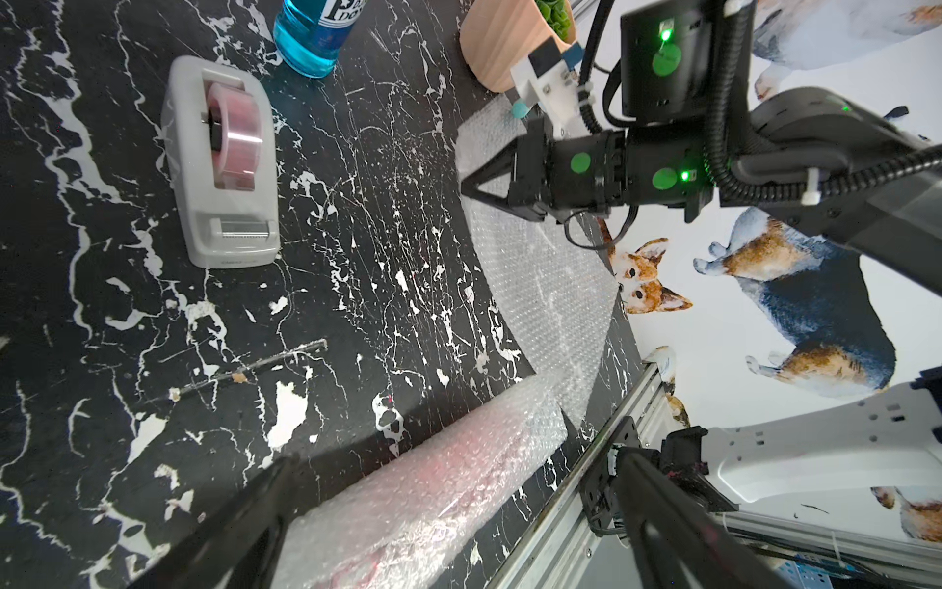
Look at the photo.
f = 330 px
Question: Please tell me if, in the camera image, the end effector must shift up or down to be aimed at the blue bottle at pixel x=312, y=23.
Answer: Go up to aim at the blue bottle at pixel x=312, y=23.

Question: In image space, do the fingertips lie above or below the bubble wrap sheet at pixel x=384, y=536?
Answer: The fingertips appear above the bubble wrap sheet at pixel x=384, y=536 in the photo.

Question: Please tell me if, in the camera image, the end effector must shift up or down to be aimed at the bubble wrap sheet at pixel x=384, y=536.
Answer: Go down to aim at the bubble wrap sheet at pixel x=384, y=536.

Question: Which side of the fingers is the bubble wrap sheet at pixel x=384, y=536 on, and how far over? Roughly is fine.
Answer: That's 5 cm left.

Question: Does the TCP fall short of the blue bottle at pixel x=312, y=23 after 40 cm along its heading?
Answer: No

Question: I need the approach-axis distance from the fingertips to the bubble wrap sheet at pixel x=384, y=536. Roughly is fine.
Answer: 6 cm more.

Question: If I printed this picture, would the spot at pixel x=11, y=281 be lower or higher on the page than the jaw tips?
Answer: In the picture, the spot at pixel x=11, y=281 appears higher than the jaw tips.

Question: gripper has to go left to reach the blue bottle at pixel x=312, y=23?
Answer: Yes

